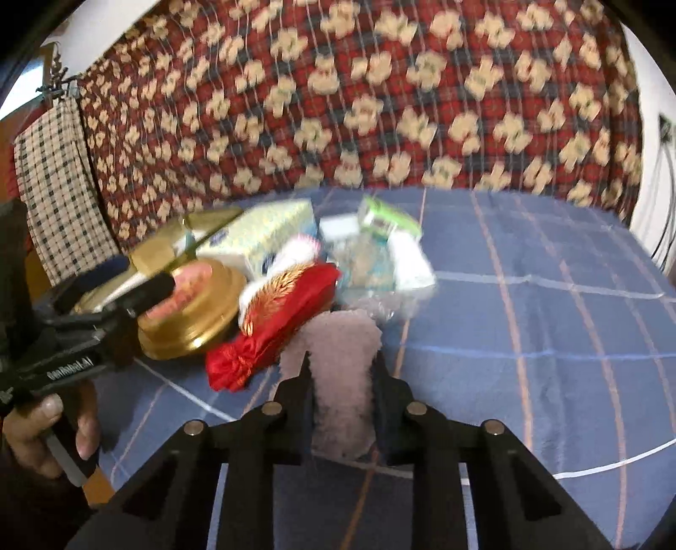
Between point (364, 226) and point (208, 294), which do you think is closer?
point (208, 294)

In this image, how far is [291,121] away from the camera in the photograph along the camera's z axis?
0.429 metres

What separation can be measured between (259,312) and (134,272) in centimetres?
38.1

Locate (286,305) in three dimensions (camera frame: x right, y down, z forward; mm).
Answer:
(-30, 8, 142)

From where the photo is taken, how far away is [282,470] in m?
0.123

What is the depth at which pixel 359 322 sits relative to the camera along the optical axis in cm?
11.1

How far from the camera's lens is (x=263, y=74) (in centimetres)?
35.9

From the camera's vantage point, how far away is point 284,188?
54.7cm

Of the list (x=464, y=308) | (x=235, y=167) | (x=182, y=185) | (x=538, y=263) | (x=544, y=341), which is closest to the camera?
(x=544, y=341)

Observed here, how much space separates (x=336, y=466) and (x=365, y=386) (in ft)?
0.235

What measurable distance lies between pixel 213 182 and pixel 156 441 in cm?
62.5

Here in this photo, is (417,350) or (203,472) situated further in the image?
(417,350)

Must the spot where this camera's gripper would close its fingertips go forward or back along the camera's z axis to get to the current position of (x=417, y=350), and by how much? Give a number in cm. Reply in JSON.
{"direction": "forward", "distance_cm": 5.1}

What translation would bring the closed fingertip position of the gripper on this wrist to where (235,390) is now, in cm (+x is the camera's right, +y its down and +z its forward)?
(-7.3, 3.1, 2.9)

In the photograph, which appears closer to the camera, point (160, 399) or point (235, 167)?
point (160, 399)

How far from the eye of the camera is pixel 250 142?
47.6 cm

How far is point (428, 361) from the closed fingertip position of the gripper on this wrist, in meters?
0.074

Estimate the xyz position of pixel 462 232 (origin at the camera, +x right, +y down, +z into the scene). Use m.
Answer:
(0.157, -0.076, 0.304)

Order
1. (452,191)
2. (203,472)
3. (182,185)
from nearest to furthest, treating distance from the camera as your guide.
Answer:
(203,472)
(452,191)
(182,185)

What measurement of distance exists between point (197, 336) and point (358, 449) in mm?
141

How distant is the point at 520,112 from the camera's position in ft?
0.975

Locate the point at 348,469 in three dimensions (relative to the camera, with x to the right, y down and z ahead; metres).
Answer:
(0.004, 0.099, 0.120)

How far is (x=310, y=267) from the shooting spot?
6.23 inches

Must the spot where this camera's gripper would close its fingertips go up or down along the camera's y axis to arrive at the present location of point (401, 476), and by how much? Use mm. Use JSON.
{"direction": "down", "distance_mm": 64}

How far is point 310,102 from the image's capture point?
1.293 ft

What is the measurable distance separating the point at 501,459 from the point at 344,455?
63 millimetres

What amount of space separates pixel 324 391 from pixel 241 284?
0.152 metres
